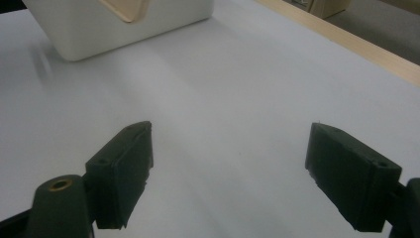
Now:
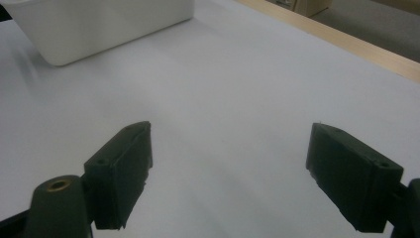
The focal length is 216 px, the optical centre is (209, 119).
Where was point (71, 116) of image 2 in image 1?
[83, 115]
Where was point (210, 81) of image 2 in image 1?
[226, 87]
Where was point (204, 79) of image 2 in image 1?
[220, 84]
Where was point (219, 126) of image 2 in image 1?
[234, 136]
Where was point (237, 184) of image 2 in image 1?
[251, 201]
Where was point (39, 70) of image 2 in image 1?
[52, 64]
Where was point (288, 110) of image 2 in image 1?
[307, 123]
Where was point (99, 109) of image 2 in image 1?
[111, 110]
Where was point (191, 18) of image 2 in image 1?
[209, 17]
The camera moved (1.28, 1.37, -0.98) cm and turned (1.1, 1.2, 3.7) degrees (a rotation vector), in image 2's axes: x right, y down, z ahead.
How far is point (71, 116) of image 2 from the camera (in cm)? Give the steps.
Same point in image 1: (83, 115)
Lens distortion: small
Corrected for the turn = (83, 115) rotated by (-1.1, -1.2, -3.7) degrees = (77, 128)
Parallax in y = 128 - 116 = 12 px
Pixels from centre = 128 - 119 = 9 px
Depth = (focal length * move down - pixels from centre * move ahead) / parallax = (216 * 1.37 - 9 * (-0.98)) / 12 = (295.92 - (-8.82)) / 12 = 304.74 / 12 = 25.4 cm
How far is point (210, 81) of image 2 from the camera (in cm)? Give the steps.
Same point in image 1: (226, 87)
Lens distortion: small
Corrected for the turn = (226, 87) rotated by (-1.1, -1.2, -3.7) degrees = (219, 90)
Parallax in x = 219 - 210 = 9 px, too small to triangulate
Estimated depth: about 29.7 cm
